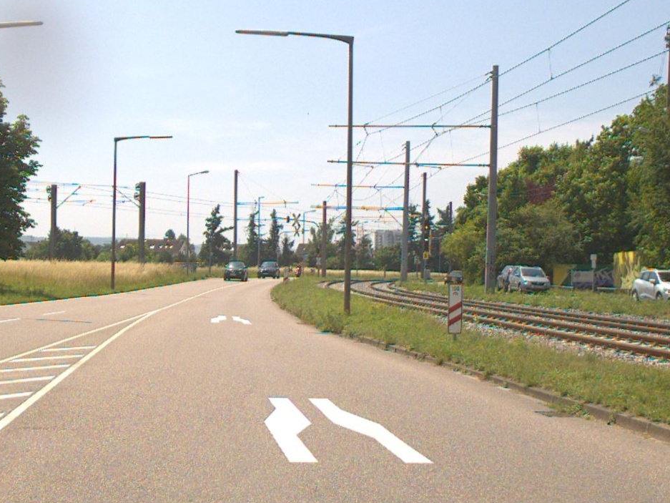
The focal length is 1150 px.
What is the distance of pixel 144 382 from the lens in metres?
16.2

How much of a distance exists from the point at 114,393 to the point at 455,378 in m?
5.85

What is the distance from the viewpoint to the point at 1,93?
5280cm

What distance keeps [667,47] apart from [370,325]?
2823 centimetres

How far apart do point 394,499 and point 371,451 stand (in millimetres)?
2192

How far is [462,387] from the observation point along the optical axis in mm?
16843

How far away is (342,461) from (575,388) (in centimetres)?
599

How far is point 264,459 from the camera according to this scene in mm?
9738

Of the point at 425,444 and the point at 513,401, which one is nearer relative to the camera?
the point at 425,444

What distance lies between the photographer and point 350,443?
11016 mm

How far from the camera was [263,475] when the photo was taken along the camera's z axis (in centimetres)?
902

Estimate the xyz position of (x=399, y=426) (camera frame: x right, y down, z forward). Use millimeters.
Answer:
(670, 1756, 12190)

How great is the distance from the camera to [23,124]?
5348 centimetres

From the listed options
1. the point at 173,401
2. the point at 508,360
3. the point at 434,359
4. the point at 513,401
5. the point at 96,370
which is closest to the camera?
the point at 173,401

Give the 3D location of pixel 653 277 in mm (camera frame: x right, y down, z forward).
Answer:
(12566, 1012, 47029)

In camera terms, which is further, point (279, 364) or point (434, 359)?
point (434, 359)

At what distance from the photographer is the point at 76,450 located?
9933 mm

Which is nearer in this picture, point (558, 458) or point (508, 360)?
point (558, 458)

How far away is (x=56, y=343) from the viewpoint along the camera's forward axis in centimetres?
2380

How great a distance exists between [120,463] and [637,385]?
24.4 ft

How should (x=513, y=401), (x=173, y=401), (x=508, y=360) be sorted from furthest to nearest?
(x=508, y=360) > (x=513, y=401) > (x=173, y=401)

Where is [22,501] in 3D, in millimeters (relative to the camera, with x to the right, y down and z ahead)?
(-2123, 1619, 7682)

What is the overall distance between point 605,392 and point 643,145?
128 feet
